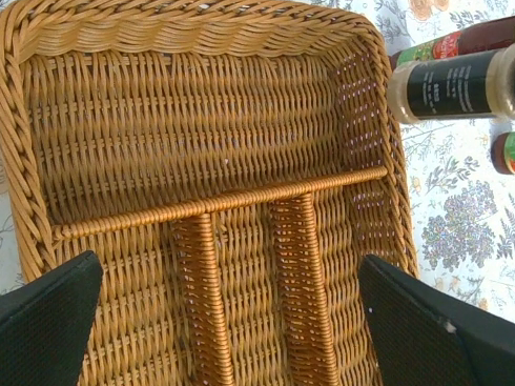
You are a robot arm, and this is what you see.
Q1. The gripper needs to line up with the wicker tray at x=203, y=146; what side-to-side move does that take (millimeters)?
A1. left 24mm

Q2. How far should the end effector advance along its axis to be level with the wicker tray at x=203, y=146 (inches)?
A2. 6.6in

